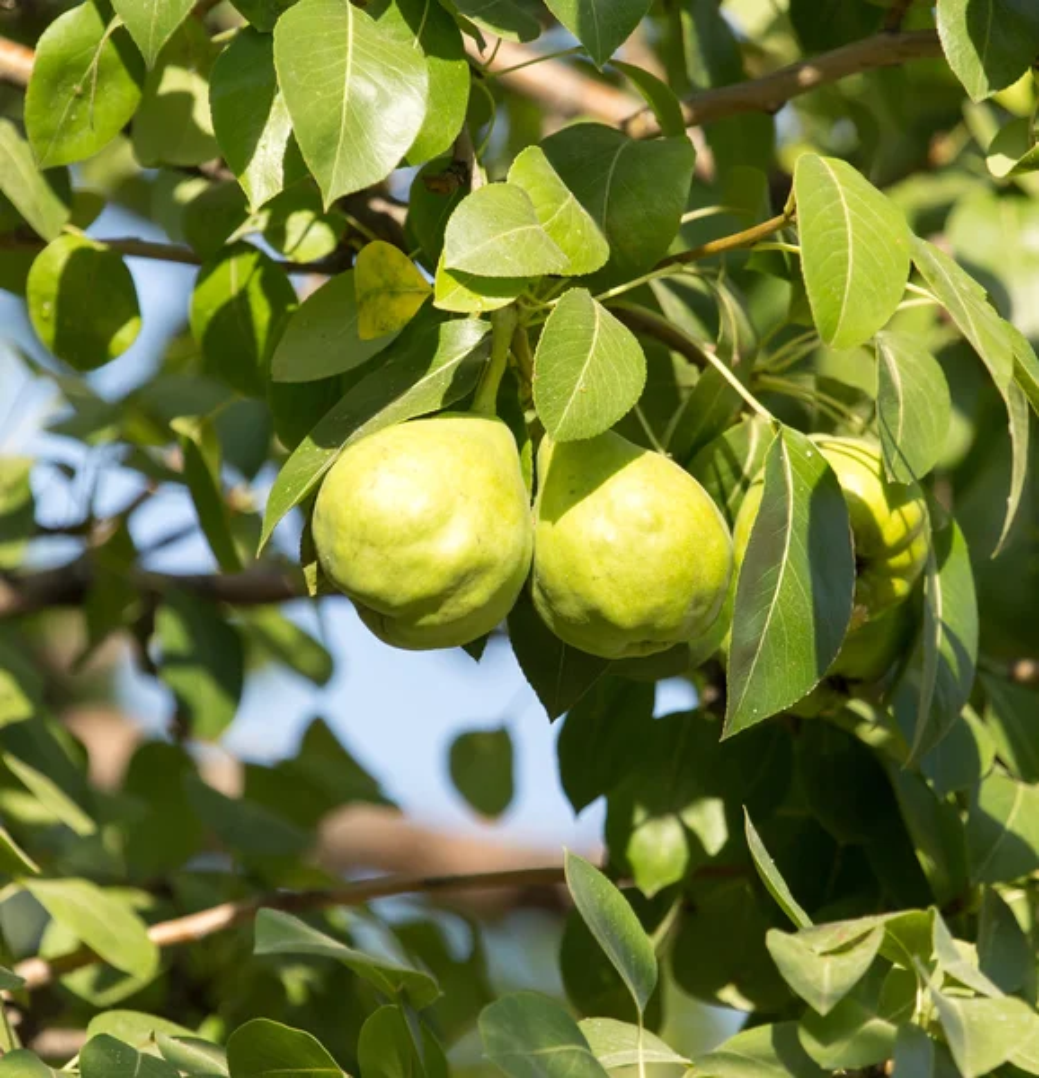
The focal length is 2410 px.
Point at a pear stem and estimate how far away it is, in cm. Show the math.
Location: (495, 362)
Edges: (482, 414), (509, 306)
Size in the image = √((509 - 482)² + (414 - 306)²) = 111 px
True size ≈ 3.4 cm
Depth = focal length × true size / size in the image = 2410 × 3.4 / 111 = 73.8 cm
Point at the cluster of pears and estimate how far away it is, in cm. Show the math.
Location: (489, 539)
Edges: (317, 514), (730, 565)
Size in the image = √((730 - 317)² + (565 - 514)²) = 416 px
True size ≈ 12.2 cm
Depth = focal length × true size / size in the image = 2410 × 12.2 / 416 = 70.7 cm
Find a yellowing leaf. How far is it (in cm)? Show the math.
Location: (387, 290)
Edges: (383, 335), (389, 243)
Size in the image = √((389 - 383)² + (335 - 243)²) = 92 px
True size ≈ 2.9 cm
Depth = focal length × true size / size in the image = 2410 × 2.9 / 92 = 76.0 cm
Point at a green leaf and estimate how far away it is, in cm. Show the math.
Location: (790, 586)
Edges: (768, 715), (811, 442)
Size in the image = √((811 - 768)² + (715 - 442)²) = 276 px
True size ≈ 8.2 cm
Depth = focal length × true size / size in the image = 2410 × 8.2 / 276 = 71.6 cm
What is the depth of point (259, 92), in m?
0.75
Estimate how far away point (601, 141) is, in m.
0.81
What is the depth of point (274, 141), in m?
0.75
